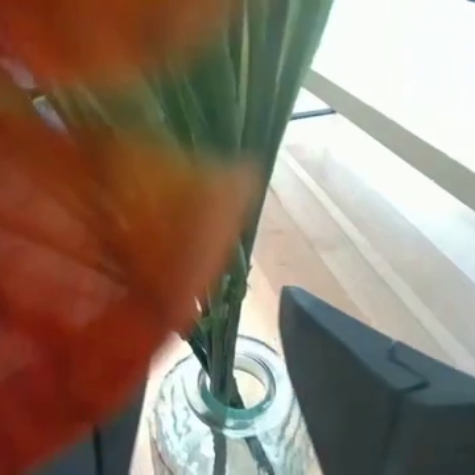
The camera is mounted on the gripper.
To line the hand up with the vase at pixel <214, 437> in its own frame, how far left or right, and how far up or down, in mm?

right by 1, down by 53

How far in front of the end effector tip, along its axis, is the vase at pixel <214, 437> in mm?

9

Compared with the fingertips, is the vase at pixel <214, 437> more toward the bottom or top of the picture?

bottom

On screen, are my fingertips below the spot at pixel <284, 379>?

no

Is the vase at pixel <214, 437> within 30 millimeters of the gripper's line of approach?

no

